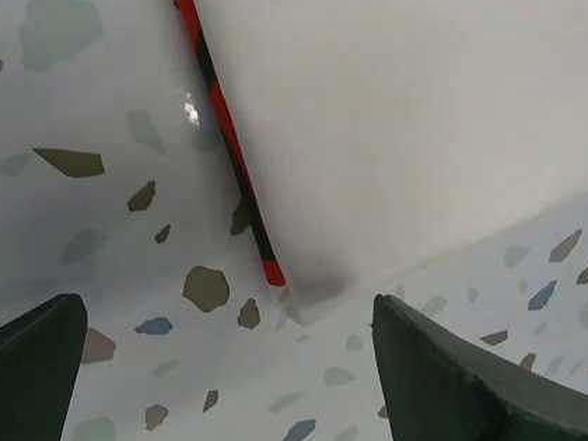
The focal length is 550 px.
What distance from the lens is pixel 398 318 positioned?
12.4 centimetres

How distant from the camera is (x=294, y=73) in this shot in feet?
0.490

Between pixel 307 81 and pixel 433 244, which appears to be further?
pixel 433 244

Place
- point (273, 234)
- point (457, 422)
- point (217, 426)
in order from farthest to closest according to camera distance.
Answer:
point (217, 426)
point (273, 234)
point (457, 422)

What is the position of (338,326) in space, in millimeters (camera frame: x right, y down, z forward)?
(17, 41, 214)

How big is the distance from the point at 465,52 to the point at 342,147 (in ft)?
0.160

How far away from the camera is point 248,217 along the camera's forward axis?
0.174 m

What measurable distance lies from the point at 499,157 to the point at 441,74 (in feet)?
0.117

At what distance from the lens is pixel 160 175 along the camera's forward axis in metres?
0.155

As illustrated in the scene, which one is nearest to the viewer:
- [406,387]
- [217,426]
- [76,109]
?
[406,387]

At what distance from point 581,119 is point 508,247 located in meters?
0.066

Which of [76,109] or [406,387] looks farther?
[76,109]

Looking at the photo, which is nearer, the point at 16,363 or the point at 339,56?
the point at 16,363

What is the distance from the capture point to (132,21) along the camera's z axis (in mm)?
135

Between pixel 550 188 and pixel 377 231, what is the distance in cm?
7.4

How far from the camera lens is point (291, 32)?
14.7cm

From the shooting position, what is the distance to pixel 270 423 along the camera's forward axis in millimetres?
218

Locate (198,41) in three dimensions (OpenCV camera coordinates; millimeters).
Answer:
(-25, -47, 143)

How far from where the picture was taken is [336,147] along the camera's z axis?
0.520 ft

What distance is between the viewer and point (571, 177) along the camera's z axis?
202mm

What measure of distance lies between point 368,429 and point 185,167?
15.7 cm

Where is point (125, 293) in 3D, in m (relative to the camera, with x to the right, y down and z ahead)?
(-0.052, 0.022, 0.164)

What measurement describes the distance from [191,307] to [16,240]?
5.9cm
